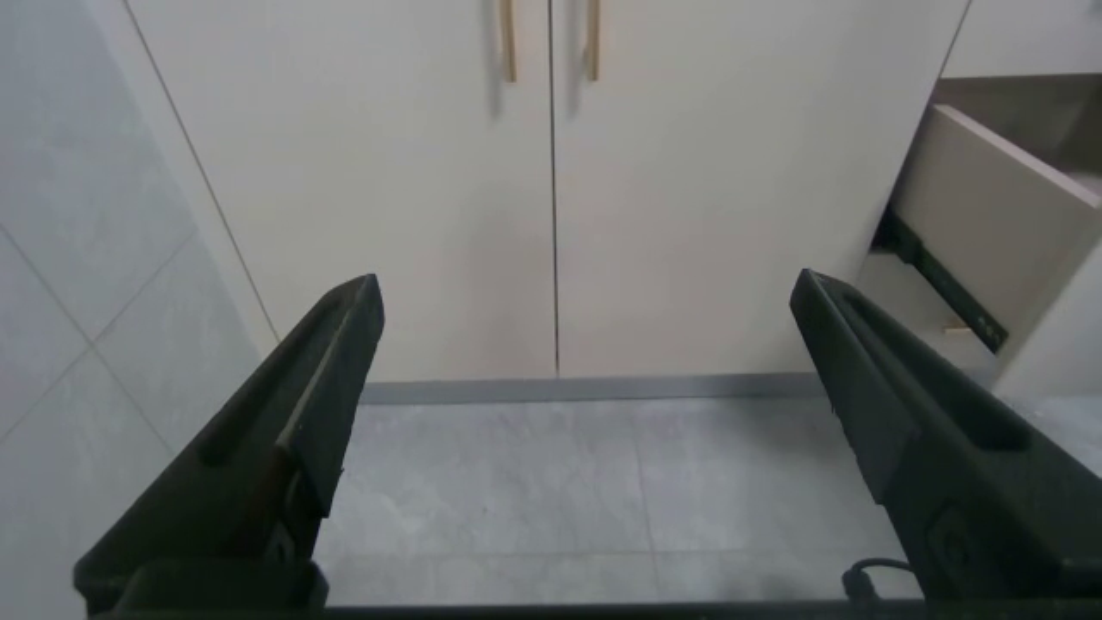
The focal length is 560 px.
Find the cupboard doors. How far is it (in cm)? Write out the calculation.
Pixel: (689, 174)
Opposite edges: (555, 188), (891, 188)
Size in the image = 891 − 555 = 336 px
True size ≈ 40.8 cm
Depth = focal length × true size ÷ size in the image = 560 × 40.8 ÷ 336 = 68.0 cm
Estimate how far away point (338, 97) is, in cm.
60.0
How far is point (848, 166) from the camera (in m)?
0.656
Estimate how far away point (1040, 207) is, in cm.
48.5
